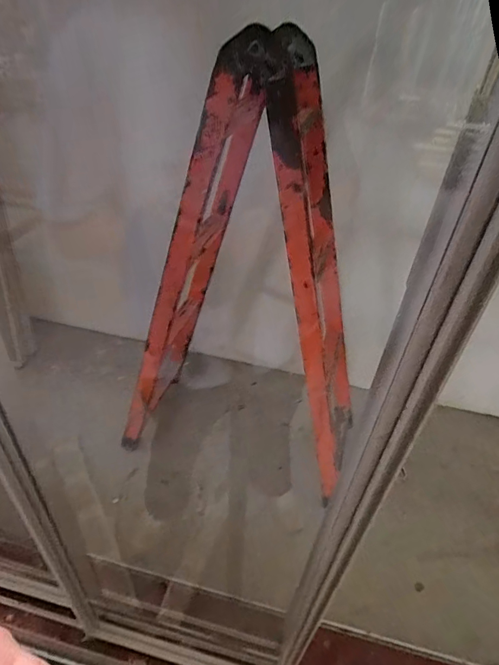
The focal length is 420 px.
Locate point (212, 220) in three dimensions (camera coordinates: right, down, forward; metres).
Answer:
(-0.115, -0.347, 1.302)

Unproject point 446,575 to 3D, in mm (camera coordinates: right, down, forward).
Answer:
(645, 795, 1376)

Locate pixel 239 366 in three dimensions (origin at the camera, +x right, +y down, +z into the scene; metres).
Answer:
(-0.051, 0.176, 2.143)

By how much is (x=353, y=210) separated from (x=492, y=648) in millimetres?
1544

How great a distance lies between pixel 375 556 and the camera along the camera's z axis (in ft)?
4.642

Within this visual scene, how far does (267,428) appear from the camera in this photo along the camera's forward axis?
5.691 ft

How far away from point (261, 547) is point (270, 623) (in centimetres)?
27.9

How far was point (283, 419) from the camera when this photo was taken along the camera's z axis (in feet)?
5.759

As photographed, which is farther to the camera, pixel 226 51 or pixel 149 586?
pixel 149 586

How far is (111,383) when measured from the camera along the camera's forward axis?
190.3cm

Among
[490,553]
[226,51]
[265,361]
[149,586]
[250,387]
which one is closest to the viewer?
[226,51]

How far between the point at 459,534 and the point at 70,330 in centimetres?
203.6

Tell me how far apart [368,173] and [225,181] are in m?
0.692

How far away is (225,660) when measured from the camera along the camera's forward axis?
3.414 feet

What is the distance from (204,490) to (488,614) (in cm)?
97.8

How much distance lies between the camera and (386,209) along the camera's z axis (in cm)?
171.8

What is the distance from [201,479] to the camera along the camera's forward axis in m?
1.588

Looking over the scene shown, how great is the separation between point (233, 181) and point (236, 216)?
0.889ft

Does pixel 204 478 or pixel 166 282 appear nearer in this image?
pixel 166 282

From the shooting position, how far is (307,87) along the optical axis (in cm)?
103.7

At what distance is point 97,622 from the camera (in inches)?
42.67

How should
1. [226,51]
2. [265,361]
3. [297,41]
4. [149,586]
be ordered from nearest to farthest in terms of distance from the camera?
1. [226,51]
2. [297,41]
3. [149,586]
4. [265,361]
